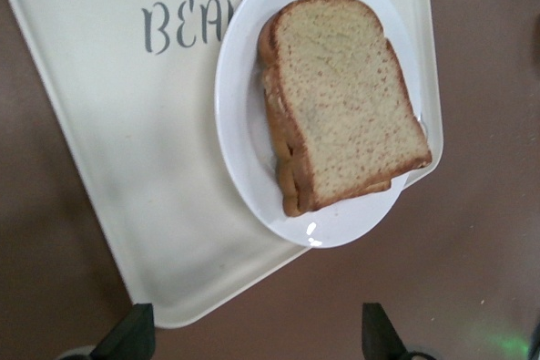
**Gripper aimed at the bread seen at [346, 131], within 2 in?
(A) Yes
(B) No**
B

**Which way is the round white plate seen at [338, 223], left or right of the gripper jaws?
(A) left
(B) right**
B

**Report the distance the round white plate seen at [338, 223] lies ahead of the fingertips along the gripper's heading.
(A) 9.7 in
(B) 3.0 in
(C) 1.7 in
(D) 5.4 in**
D

**Along the gripper frame's vertical axis, how far is the round white plate seen at [338, 223] from where the gripper points?**
0.4 in up

